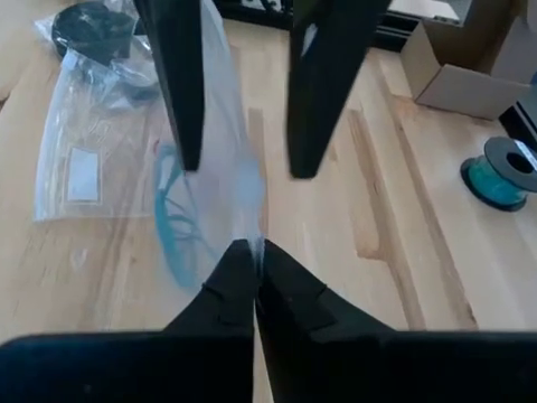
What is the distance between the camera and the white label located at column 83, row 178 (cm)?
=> 28.2 centimetres
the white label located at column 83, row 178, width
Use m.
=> 0.023 metres
